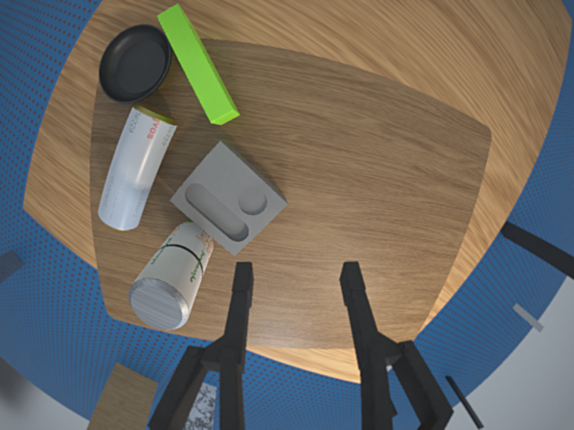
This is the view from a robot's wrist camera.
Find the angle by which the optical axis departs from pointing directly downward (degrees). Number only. 19
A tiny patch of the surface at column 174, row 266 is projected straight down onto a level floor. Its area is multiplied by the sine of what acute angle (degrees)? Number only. 0
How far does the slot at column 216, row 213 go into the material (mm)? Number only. 7
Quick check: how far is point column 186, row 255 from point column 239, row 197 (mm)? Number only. 84
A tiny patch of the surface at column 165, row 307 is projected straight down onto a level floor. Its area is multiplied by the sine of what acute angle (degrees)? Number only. 90
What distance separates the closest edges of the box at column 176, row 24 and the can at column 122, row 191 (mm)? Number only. 37
